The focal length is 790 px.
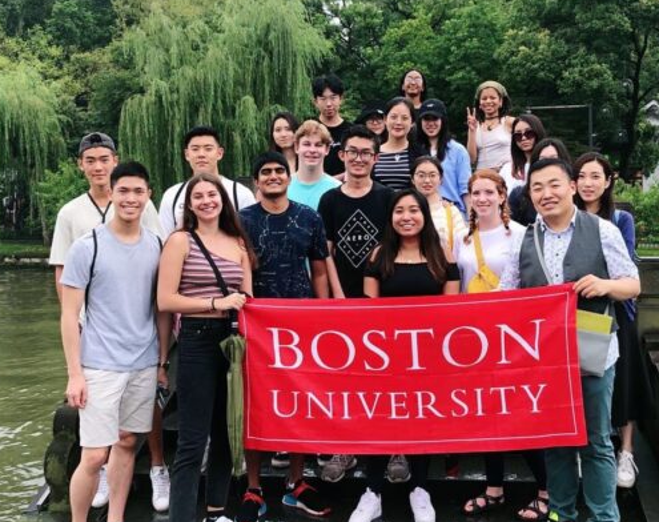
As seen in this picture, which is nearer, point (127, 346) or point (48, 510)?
point (127, 346)

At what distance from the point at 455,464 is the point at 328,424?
2.85 feet

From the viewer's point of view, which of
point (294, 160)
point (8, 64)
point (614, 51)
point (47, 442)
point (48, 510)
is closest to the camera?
point (48, 510)

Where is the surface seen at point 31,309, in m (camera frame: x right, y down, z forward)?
(-6.29, 1.00, 17.39)

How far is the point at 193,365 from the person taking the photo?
154 inches

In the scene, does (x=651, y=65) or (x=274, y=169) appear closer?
(x=274, y=169)

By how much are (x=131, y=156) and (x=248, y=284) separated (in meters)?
18.1

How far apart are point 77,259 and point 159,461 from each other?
4.41ft

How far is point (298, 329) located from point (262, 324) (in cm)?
19

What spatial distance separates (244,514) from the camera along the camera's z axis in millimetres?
4260

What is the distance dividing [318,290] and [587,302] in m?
1.41

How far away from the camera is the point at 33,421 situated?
9393 mm

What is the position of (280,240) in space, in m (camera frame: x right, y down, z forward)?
(-0.26, -0.11, 4.19)

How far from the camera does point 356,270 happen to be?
451 cm

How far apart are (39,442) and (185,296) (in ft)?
18.2

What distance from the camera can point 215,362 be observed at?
13.0 feet

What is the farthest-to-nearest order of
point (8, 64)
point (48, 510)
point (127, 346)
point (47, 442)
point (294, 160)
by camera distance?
point (8, 64) > point (47, 442) > point (294, 160) > point (48, 510) > point (127, 346)

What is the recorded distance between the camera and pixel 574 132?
1979 cm

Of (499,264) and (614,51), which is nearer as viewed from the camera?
(499,264)

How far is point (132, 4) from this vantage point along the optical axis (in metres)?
36.2

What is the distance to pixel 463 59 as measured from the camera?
27.6 m

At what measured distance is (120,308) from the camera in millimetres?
3906

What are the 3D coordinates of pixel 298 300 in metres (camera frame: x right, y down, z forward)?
(-0.16, 0.20, 4.15)
